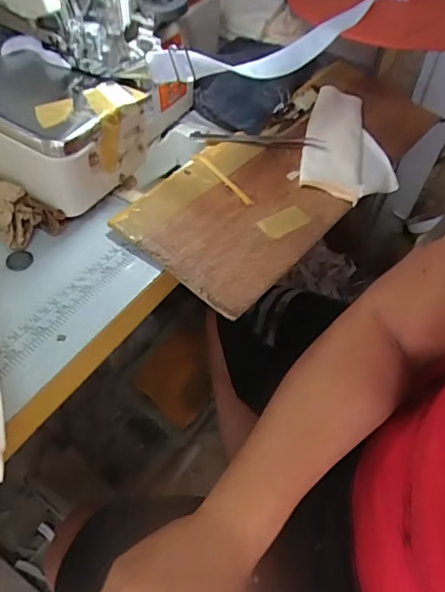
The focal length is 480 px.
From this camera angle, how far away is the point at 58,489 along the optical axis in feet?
2.963

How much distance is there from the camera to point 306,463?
1.234 ft

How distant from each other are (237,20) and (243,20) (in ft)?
0.061

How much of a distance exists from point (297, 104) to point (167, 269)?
0.278 metres

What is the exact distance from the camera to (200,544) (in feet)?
1.059

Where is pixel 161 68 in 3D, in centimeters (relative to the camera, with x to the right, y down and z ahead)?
(-5.1, -18.8, 39.1)

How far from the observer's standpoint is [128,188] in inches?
18.38

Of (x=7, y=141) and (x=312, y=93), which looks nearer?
(x=7, y=141)

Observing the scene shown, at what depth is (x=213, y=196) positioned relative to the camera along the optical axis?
1.514ft

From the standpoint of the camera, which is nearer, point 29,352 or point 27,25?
point 29,352

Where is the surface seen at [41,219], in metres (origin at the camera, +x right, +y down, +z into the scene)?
(-0.156, -0.066, 0.416)

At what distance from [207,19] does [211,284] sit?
1.154 ft

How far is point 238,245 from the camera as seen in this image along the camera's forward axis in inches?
17.04

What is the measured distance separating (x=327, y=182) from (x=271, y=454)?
0.270 metres

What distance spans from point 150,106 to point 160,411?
2.327 ft

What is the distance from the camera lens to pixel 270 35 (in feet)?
2.099

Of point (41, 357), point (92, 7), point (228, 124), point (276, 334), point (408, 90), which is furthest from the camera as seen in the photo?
point (408, 90)

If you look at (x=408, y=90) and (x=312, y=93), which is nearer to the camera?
(x=312, y=93)

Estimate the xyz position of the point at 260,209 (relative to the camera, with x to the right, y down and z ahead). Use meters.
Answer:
(0.036, -0.084, 0.462)

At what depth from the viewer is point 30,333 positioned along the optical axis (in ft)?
1.227

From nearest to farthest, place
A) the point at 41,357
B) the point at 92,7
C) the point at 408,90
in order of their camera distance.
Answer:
1. the point at 41,357
2. the point at 92,7
3. the point at 408,90

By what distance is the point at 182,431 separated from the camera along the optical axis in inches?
39.79

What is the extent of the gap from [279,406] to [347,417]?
0.054 meters
